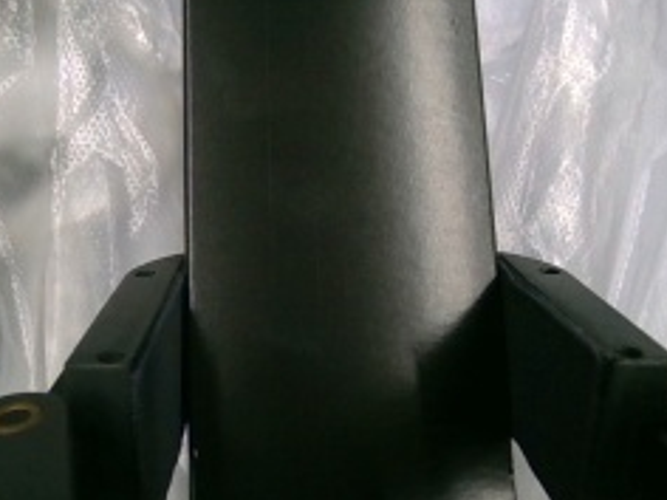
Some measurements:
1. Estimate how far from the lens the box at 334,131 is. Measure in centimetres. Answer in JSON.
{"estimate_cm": 9.4}
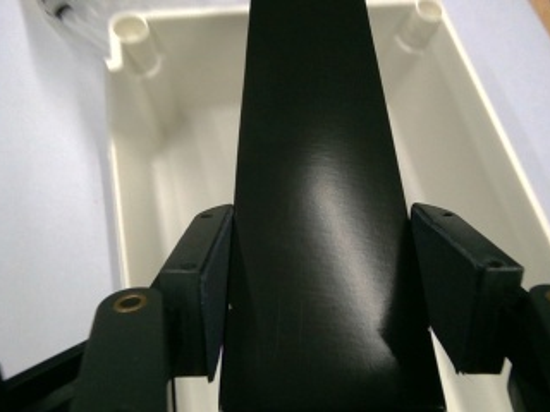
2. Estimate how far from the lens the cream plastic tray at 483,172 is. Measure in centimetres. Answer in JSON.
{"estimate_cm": 21.1}
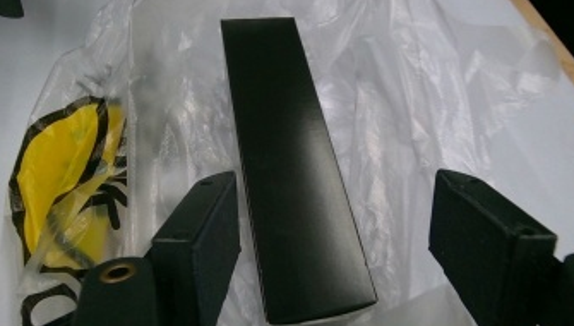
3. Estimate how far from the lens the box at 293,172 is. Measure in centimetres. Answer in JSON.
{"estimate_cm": 18.3}
